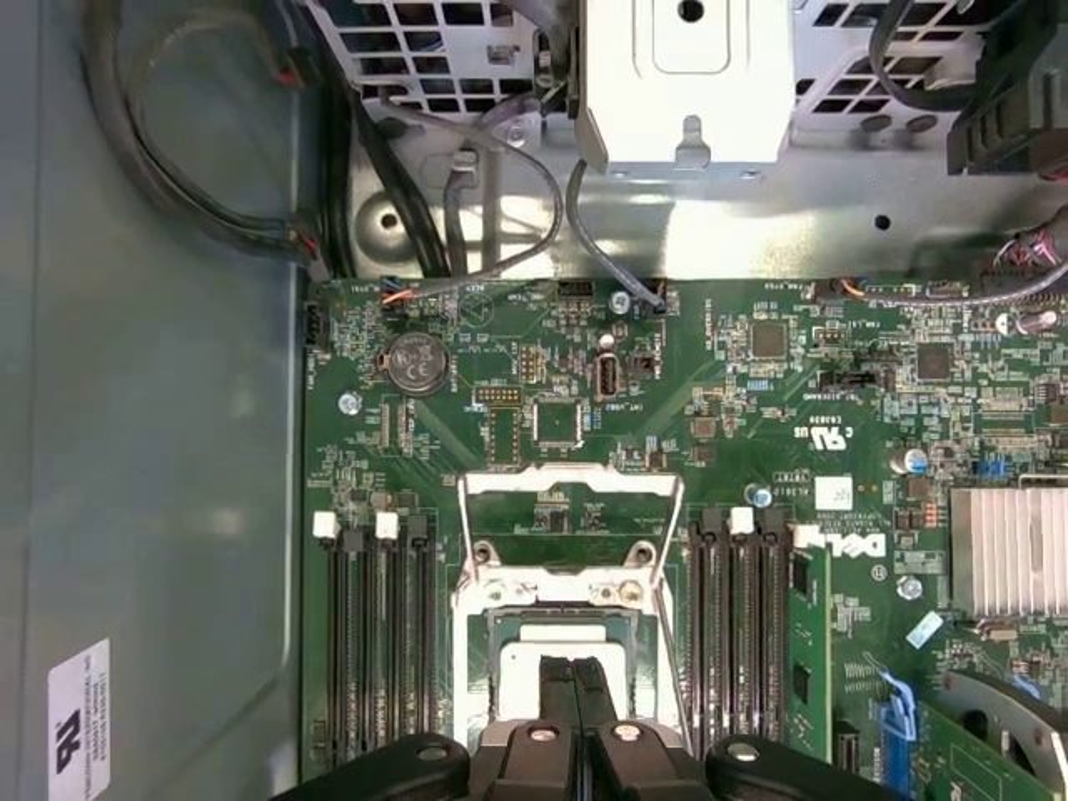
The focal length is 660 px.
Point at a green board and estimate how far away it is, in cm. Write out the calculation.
Position in the image: (788, 391)
Edge pixels: (684, 720), (687, 285)
Span in pixels = sqrt((687 - 684)^2 + (720 - 285)^2) = 435 px
Physical span: about 15.0 cm
Distance from the camera = focal length * physical span / span in pixels = 660 * 15.0 / 435 = 22.8 cm
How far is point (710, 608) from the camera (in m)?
0.225
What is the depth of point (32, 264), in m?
0.111
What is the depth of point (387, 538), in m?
0.216
